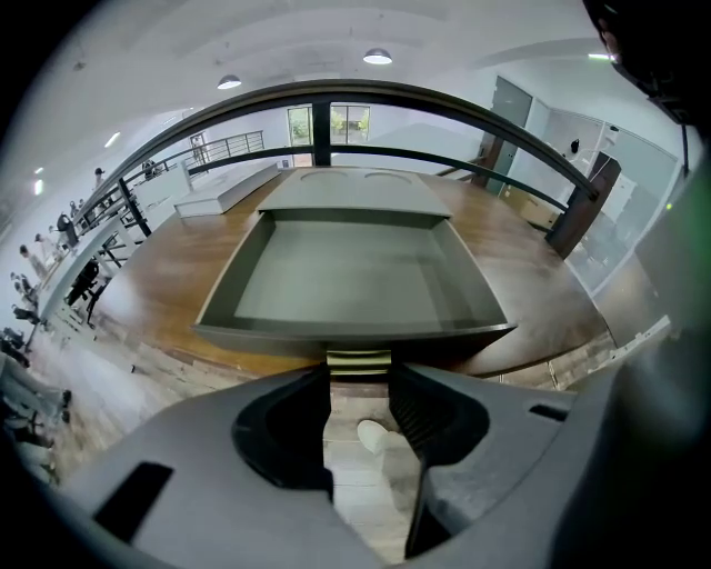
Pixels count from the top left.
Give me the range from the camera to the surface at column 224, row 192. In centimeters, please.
26.6 cm
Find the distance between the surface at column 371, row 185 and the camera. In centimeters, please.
21.3 cm
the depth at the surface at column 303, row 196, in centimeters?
18.2 cm
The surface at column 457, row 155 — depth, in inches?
63.3 in
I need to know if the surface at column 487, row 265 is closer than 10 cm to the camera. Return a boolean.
false
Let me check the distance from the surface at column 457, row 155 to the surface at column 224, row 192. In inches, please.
96.4 in
